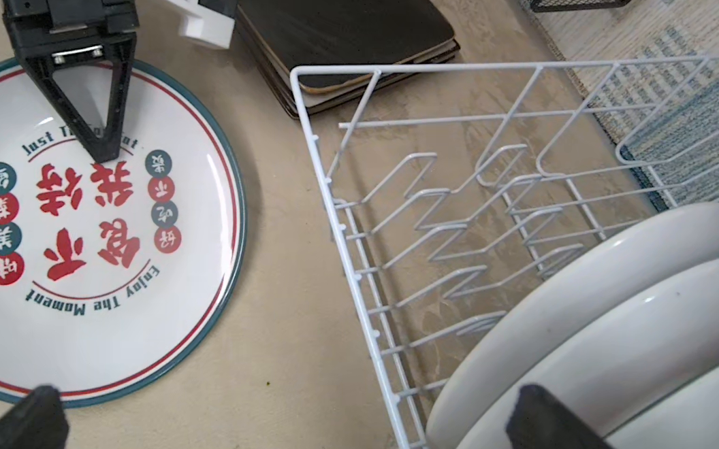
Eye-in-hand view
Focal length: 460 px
Please tell me the depth of the spot at (x=156, y=413) as seen from the camera. Give it in millimeters. -> 274
camera to the spot at (x=171, y=215) longer than camera to the spot at (x=120, y=379)? Reply YES or NO. -> YES
How far away does the spot at (x=647, y=420) sit from the point where this was shot? Give it in millimeters. -> 197
Is the spot at (x=177, y=106) out past 700 millimeters from the camera? Reply YES or NO. -> NO
